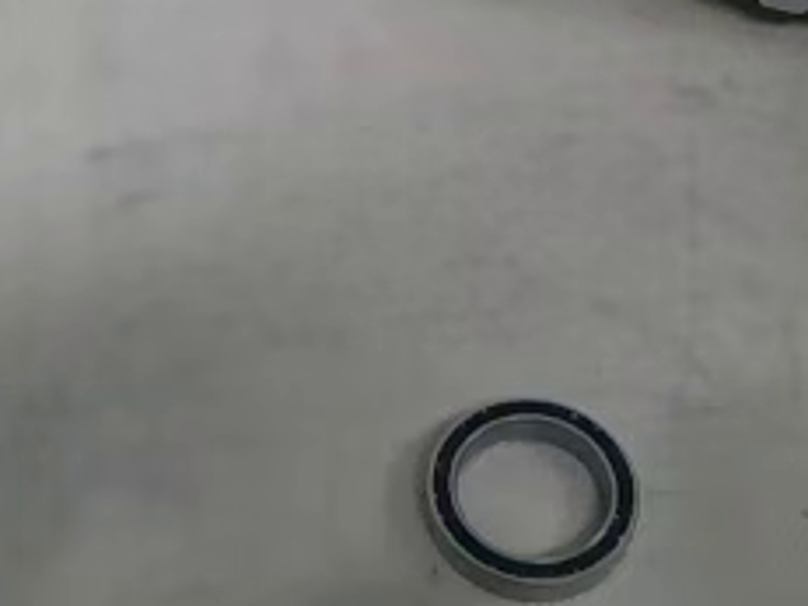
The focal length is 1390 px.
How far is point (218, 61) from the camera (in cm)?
16.0
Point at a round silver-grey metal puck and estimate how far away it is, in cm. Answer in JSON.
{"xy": [547, 576], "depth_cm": 12.0}
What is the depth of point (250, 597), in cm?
12.3
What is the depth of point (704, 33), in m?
0.164
